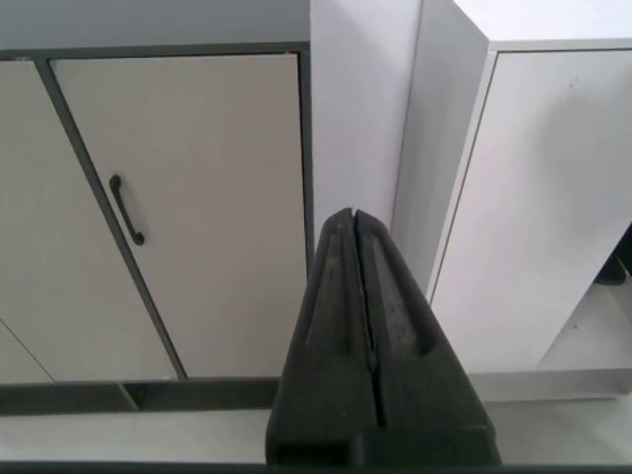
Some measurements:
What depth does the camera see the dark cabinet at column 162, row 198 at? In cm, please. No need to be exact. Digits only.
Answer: 53
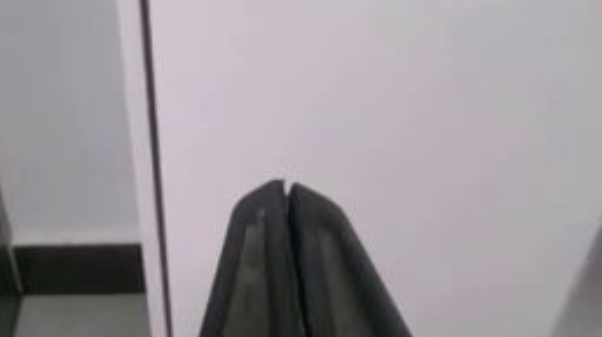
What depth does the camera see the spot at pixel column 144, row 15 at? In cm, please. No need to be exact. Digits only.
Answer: 33
